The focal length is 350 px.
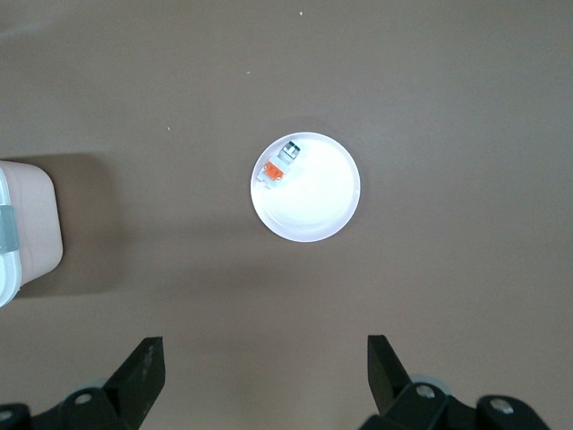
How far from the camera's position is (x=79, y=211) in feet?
2.050

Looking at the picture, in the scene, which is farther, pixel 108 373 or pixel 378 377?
pixel 108 373

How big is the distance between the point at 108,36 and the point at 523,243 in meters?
0.798

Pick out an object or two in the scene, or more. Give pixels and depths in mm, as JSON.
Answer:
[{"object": "pale pink plate", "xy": [318, 211], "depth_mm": 601}, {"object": "white lidded box", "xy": [23, 225], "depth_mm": 514}]

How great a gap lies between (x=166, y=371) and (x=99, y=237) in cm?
28.0

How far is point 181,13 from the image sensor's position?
0.578 meters

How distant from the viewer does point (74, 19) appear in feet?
1.927

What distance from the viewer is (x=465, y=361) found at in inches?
24.51

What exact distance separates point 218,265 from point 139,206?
17.6 centimetres

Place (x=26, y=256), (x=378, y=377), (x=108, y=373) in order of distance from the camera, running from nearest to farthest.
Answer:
(x=378, y=377) < (x=26, y=256) < (x=108, y=373)

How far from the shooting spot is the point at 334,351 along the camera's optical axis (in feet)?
2.073

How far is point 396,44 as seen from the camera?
0.568 m

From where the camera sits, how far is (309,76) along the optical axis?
1.904 feet

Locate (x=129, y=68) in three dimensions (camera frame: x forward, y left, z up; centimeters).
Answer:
(59.2, 27.5, 25.5)

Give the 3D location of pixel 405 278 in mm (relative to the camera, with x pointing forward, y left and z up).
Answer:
(611, -206, -109)

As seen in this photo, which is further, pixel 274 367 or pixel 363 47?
pixel 274 367

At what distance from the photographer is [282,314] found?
629 mm

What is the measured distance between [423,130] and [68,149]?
62.0cm
